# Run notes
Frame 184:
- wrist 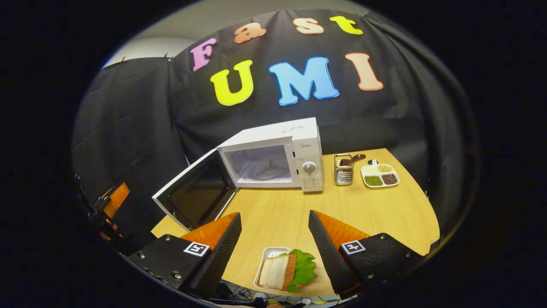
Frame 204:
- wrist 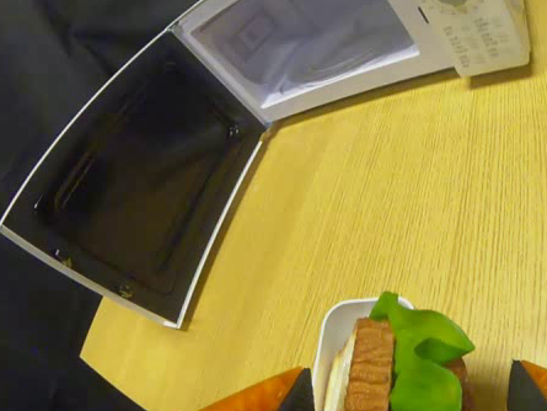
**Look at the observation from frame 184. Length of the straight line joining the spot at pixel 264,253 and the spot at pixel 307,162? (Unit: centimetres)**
33.9 cm

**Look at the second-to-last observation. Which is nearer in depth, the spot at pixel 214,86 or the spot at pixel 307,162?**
The spot at pixel 307,162

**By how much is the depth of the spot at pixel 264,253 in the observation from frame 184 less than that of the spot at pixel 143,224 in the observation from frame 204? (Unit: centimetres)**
16.4 cm

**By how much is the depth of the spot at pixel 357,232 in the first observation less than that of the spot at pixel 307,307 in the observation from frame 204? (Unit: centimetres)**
25.1 cm

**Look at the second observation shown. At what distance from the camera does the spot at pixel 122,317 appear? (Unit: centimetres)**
60.0 cm

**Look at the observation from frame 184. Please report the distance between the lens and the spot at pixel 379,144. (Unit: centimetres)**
65.7 cm

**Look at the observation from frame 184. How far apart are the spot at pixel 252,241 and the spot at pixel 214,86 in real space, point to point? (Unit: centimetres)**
99.8 cm

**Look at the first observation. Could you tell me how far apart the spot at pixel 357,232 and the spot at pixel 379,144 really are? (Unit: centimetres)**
82.1 cm

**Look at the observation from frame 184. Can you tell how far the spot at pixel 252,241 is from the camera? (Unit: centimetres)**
33.8 cm

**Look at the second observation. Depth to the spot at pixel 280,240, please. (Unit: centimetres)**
41.7 cm

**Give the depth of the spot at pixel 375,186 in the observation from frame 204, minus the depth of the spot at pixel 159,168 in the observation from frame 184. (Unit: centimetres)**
-60.1 cm

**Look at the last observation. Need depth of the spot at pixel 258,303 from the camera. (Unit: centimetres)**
38.4 cm

